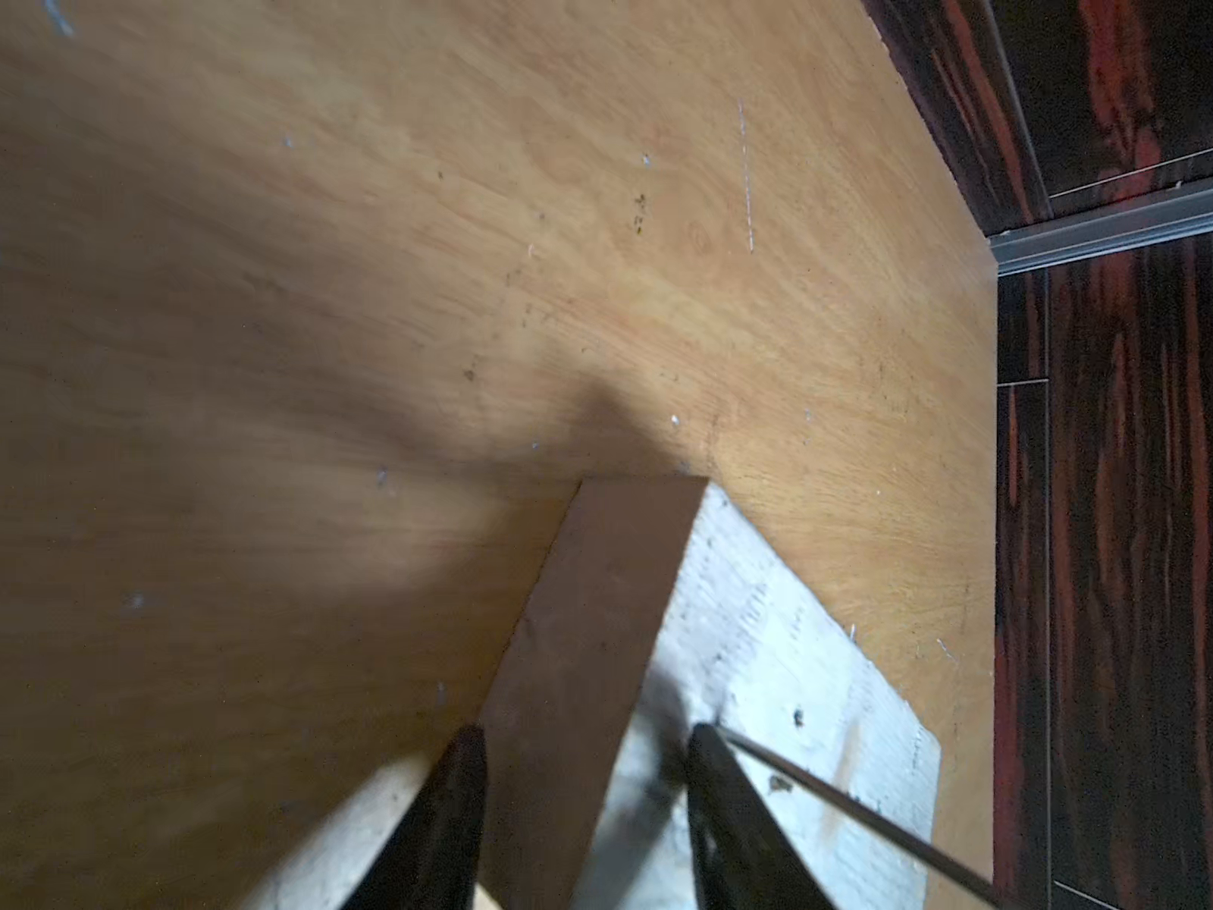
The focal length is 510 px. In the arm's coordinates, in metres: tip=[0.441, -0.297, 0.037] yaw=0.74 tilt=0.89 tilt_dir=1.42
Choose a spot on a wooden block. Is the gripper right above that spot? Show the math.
Wooden block: at (675, 630)
Going straight down, the gripper lands at: (572, 747)
Offset right in the image ≈ 0.010 m
Offset up in the image ≈ 0.022 m
Image right, in the arm's axes = (cos(yaw), sin(yaw)) = (cos(0.74), sin(0.74)) = (0.738, 0.674)
Image up, in the arm's axes = (-sin(yaw), cos(yaw)) = (-0.674, 0.738)
Move = offset right × image right + offset up × image up = 0.010 × (0.738, 0.674) + 0.022 × (-0.674, 0.738) = (-0.007, 0.023) m
Target = tip + move = (0.441, -0.297) + (-0.007, 0.023) = (0.434, -0.274) m
Length of the move = √((-0.007)² + 0.023²) = 0.024 m
Lined up (within 0.02 m)? 0.024 ≥ 0.02, so no
